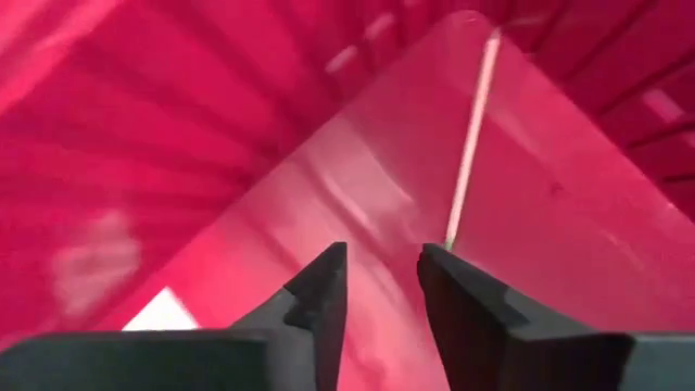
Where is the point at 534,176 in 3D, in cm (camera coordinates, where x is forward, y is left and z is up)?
(21.8, -11.2, 1.2)

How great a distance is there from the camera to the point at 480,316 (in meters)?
0.07

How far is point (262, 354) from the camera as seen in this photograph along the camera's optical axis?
0.04m

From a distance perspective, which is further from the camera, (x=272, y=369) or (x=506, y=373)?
(x=506, y=373)

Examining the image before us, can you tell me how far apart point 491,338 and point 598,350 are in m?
0.03

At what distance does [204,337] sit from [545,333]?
0.05 metres

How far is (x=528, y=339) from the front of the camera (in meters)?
0.05

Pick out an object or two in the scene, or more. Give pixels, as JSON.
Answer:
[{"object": "thin pale stick", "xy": [468, 141]}]

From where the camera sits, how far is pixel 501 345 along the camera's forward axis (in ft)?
0.19

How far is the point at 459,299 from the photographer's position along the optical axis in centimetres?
7.5

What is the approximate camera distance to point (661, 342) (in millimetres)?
35

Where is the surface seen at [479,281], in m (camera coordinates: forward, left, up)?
(0.077, -0.028, -0.019)

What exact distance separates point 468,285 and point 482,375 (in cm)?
1.7

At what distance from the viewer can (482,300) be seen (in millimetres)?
68

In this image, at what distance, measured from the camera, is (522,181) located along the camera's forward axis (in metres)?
0.22
